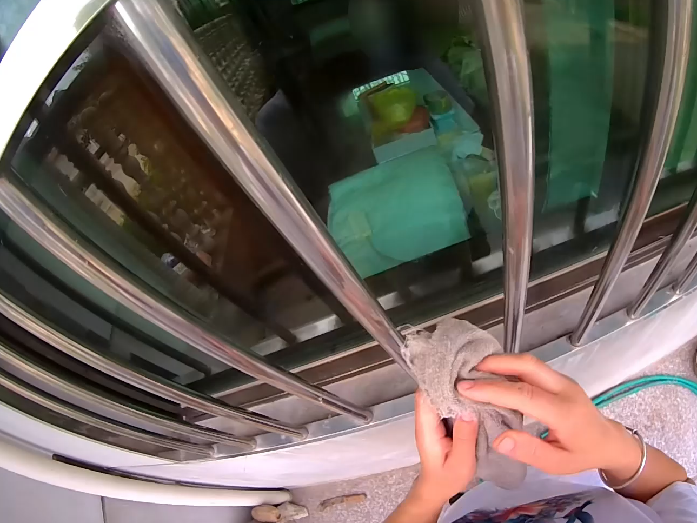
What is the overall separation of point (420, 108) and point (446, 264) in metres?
1.67

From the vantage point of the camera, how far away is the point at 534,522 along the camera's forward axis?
0.21 metres

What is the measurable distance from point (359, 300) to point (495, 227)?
894 mm

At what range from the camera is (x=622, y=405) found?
3.290ft

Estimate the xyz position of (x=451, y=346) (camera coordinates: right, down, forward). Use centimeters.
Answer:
(7.5, 6.2, 23.0)

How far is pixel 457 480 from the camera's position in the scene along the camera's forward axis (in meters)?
0.24

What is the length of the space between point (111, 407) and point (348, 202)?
1.02m

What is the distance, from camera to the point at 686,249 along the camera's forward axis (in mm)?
415

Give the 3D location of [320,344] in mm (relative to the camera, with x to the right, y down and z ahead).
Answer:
(-58, 166, 664)

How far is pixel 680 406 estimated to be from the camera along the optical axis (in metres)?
0.83

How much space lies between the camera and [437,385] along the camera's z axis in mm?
224

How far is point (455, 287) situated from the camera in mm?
609

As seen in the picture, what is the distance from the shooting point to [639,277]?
18.61 inches

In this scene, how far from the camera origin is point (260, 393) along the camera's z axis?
0.63m

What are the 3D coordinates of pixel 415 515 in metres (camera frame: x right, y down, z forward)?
(0.059, 0.255, 0.260)
